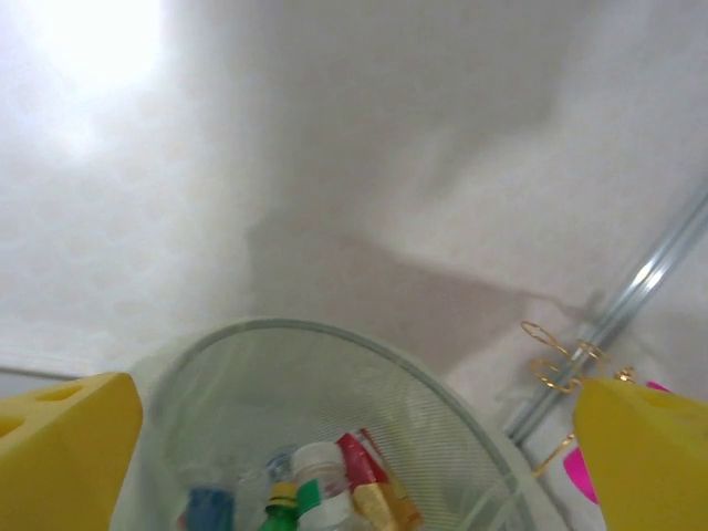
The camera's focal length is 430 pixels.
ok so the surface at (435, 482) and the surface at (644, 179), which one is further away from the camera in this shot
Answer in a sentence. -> Of the surface at (435, 482) and the surface at (644, 179), the more distant from the viewpoint is the surface at (644, 179).
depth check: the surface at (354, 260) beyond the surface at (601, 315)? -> No.
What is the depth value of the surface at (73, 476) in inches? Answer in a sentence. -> The camera sees the surface at (73, 476) at a depth of 3.0 in.
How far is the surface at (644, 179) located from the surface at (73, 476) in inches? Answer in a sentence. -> The actual distance between the surface at (644, 179) and the surface at (73, 476) is close to 29.8 in.
